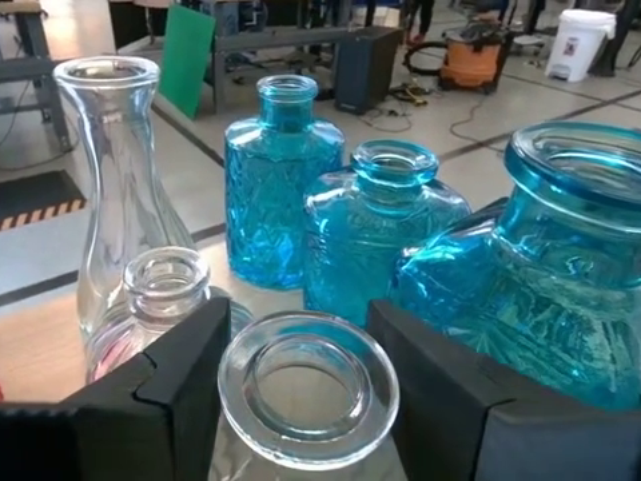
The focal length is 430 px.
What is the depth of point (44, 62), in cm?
252.9
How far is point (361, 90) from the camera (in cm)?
346.4
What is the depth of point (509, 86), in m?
4.280
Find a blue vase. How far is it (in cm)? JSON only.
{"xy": [282, 144], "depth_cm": 20.9}
